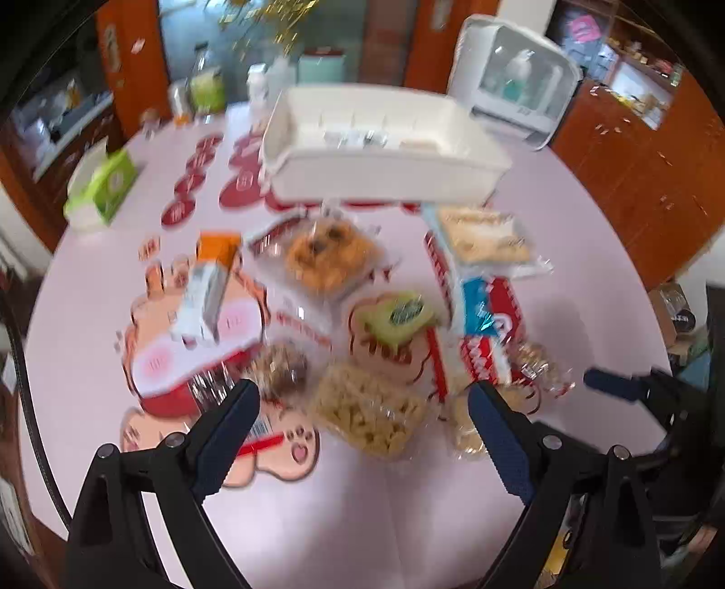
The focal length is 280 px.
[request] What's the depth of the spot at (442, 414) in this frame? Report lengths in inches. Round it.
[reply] about 9 in
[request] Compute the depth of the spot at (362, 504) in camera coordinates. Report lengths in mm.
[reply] about 186 mm
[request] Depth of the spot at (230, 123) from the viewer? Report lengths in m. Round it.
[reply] about 0.44 m
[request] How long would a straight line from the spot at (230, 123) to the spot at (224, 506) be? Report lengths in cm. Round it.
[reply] about 64 cm
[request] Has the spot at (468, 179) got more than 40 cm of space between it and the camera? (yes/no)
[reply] no
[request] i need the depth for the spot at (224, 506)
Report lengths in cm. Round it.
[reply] about 17 cm
